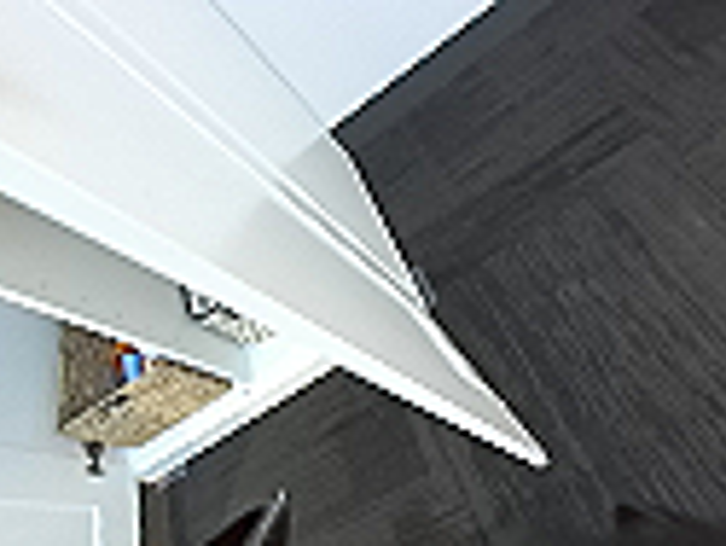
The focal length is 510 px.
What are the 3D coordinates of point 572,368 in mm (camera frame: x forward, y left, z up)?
(869, -362, -166)

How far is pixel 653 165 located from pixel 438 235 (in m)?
0.43

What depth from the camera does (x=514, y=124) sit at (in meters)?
1.13

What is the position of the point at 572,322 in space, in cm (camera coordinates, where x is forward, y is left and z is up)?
(90.0, -37.4, -8.8)

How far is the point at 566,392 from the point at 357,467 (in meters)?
0.42

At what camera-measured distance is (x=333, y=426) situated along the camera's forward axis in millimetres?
1056

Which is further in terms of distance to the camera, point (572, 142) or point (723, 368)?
point (572, 142)

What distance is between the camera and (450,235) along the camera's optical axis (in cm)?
110.2

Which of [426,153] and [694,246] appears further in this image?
[426,153]

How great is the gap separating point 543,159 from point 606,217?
196mm

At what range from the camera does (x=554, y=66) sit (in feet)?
3.74

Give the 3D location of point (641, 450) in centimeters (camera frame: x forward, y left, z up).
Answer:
(77.0, -43.0, -27.3)

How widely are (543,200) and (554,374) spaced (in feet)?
1.17

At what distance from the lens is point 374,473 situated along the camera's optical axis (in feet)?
3.20

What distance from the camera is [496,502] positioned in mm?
847

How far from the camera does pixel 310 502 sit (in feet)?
3.33

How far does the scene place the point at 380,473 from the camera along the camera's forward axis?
967mm

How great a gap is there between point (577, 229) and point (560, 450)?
407 millimetres

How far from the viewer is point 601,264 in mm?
913

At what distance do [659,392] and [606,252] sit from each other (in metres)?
0.26
